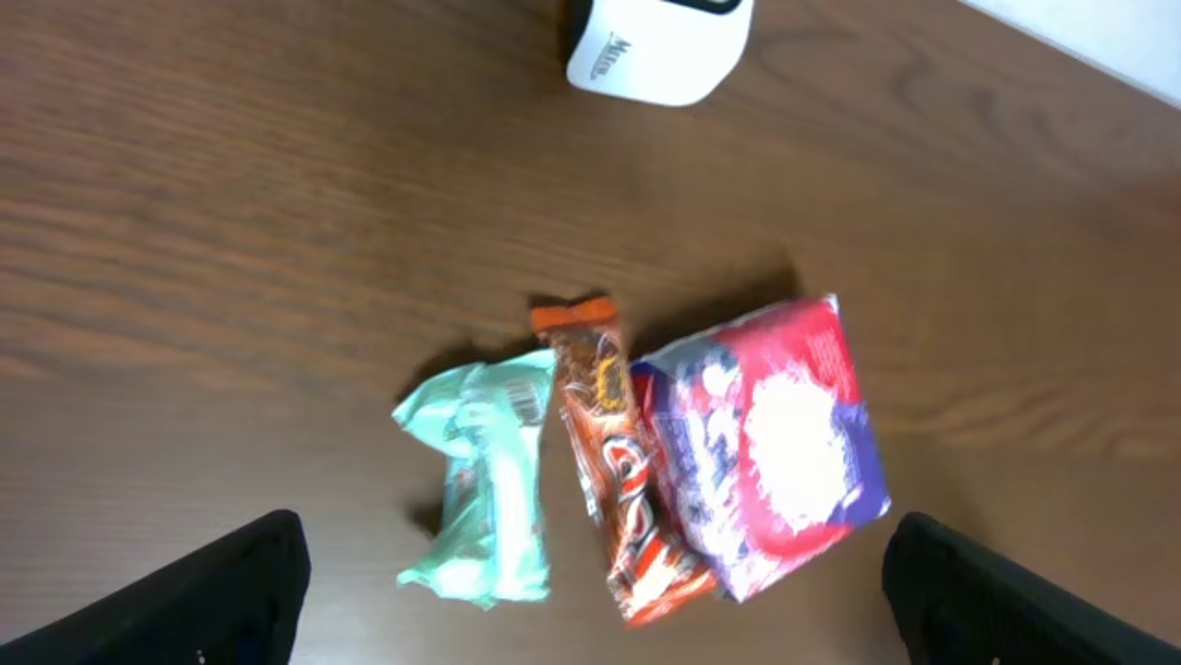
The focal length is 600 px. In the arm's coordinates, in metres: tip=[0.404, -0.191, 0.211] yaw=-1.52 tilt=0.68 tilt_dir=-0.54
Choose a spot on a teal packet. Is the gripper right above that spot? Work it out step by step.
Teal packet: pixel (473, 412)
Where the gripper would land: (413, 439)
Gap right in the image: about 0.023 m
Gap up in the image: about 0.013 m
Image right, in the arm's axes = (cos(yaw), sin(yaw)) = (cos(-1.52), sin(-1.52)) = (0.051, -0.999)
Image up, in the arm's axes = (-sin(yaw), cos(yaw)) = (0.999, 0.051)
Move = gap right * image right + gap up * image up = 0.023 * (0.051, -0.999) + 0.013 * (0.999, 0.051) = (0.014, -0.022) m
Goal = tip + move = (0.404, -0.191) + (0.014, -0.022) = (0.418, -0.213) m
Distance to move = sqrt(0.014^2 + (-0.022)^2) = 0.026 m
Lined up (within 0.02 m)? 0.026 >= 0.02, so no
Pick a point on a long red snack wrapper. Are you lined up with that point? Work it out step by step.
Long red snack wrapper: pixel (657, 575)
Where the gripper would land: (413, 439)
Gap right in the image: about 0.115 m
Gap up in the image: about -0.067 m
Image right, in the arm's axes = (cos(yaw), sin(yaw)) = (cos(-1.52), sin(-1.52)) = (0.051, -0.999)
Image up, in the arm's axes = (-sin(yaw), cos(yaw)) = (0.999, 0.051)
Move = gap right * image right + gap up * image up = 0.115 * (0.051, -0.999) + (-0.067) * (0.999, 0.051) = (-0.061, -0.118) m
Goal = tip + move = (0.404, -0.191) + (-0.061, -0.118) = (0.343, -0.309) m
Distance to move = sqrt((-0.061)^2 + (-0.118)^2) = 0.133 m
Lined up (within 0.02 m)? 0.133 >= 0.02, so no
